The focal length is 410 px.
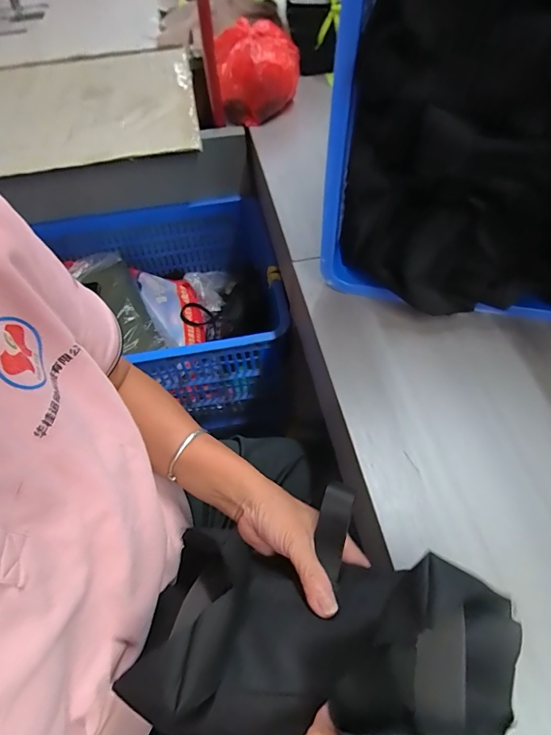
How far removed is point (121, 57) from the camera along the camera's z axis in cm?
101.2

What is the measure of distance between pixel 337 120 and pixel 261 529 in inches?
15.68

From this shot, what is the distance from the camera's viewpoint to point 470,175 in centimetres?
43.9

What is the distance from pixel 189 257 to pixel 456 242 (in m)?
0.68

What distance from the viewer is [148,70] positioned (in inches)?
37.89

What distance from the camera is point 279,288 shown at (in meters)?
0.77

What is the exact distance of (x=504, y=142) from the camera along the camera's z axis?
42.2 cm

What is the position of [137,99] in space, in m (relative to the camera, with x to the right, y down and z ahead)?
(-0.297, -0.577, 0.893)

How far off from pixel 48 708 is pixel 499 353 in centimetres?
54.7

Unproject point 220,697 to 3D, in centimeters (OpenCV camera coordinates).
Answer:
(-3.9, 23.2, 29.2)

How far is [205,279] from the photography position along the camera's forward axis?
105.7 centimetres

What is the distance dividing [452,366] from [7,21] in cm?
148.9

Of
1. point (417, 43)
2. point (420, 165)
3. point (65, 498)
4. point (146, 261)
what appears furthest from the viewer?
point (146, 261)

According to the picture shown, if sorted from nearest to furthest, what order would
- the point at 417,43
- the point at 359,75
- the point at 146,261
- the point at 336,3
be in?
the point at 417,43 → the point at 359,75 → the point at 336,3 → the point at 146,261

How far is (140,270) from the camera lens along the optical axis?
3.282ft

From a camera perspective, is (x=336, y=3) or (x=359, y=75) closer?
(x=359, y=75)

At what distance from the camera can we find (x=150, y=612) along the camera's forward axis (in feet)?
1.17

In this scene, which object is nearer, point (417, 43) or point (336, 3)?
point (417, 43)

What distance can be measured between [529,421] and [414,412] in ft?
0.40

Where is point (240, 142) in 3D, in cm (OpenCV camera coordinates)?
(-7.1, -45.7, 84.3)

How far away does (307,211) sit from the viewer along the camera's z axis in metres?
0.71

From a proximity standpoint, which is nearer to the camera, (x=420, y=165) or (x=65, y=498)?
(x=65, y=498)

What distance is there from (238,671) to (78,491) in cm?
17.4
